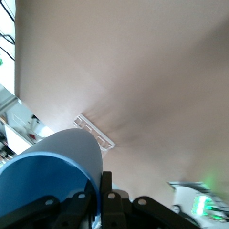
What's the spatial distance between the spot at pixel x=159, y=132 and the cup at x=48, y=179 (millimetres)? 505 millimetres
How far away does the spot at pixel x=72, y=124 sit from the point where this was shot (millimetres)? 1020 millimetres
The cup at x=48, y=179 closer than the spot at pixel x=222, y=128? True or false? True
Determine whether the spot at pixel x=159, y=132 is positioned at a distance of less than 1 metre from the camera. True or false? True
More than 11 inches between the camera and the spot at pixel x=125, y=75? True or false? True
